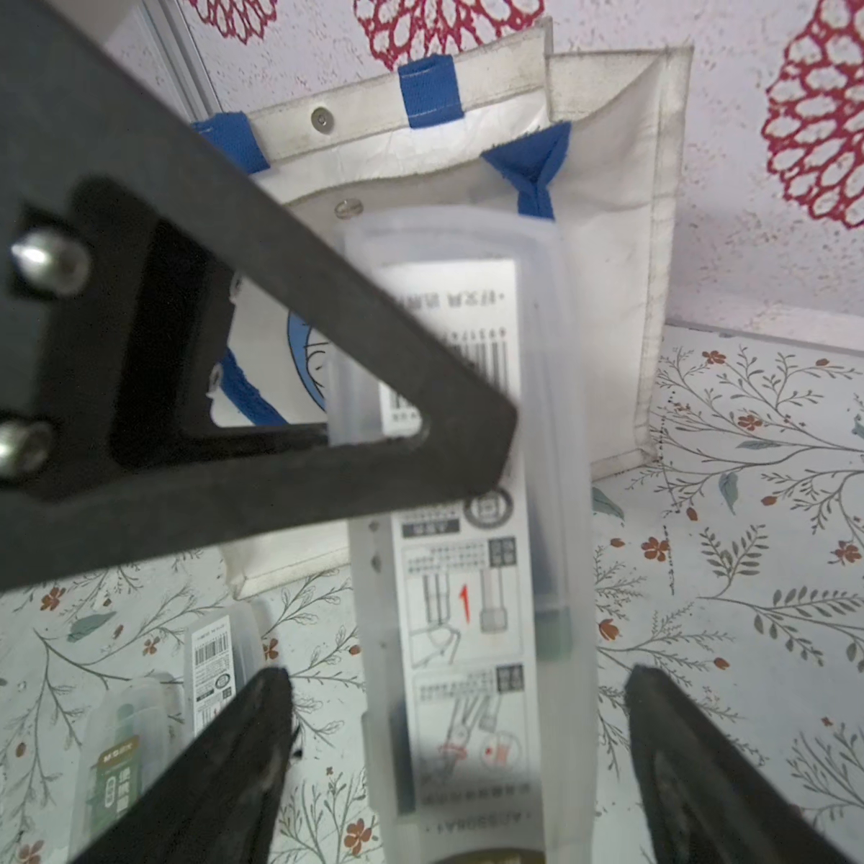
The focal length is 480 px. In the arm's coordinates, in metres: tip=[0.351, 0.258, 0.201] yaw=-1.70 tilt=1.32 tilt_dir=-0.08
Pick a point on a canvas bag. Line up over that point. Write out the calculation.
Canvas bag: pixel (621, 300)
Spot straight below the gripper: (463, 699)
Error right in the picture: about 0.084 m
Error up in the picture: about 0.224 m
Picture right, in the arm's axes = (cos(yaw), sin(yaw)) = (cos(-1.70), sin(-1.70)) = (-0.129, -0.992)
Picture up, in the arm's axes = (-sin(yaw), cos(yaw)) = (0.992, -0.129)
Move = error right * picture right + error up * picture up = 0.084 * (-0.129, -0.992) + 0.224 * (0.992, -0.129) = (0.211, -0.112) m
Goal = tip + move = (0.351, 0.258) + (0.211, -0.112) = (0.562, 0.146) m
Length of the move = sqrt(0.211^2 + (-0.112)^2) = 0.239 m
Lined up before moving (within 0.02 m)? 0.239 >= 0.02, so no
